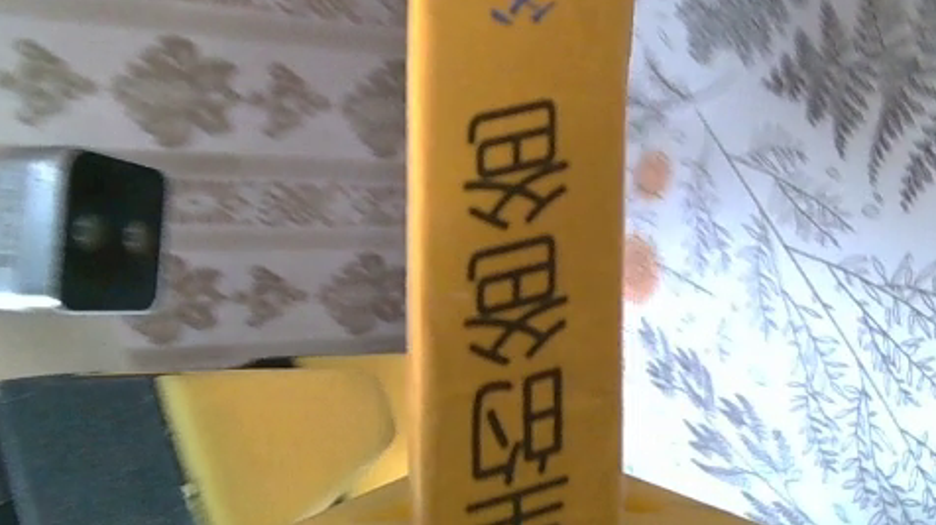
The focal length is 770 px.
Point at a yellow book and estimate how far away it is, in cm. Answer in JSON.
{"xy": [522, 38], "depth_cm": 5.0}
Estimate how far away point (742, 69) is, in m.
0.26
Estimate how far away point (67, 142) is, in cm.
44.2
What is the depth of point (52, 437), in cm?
13.3
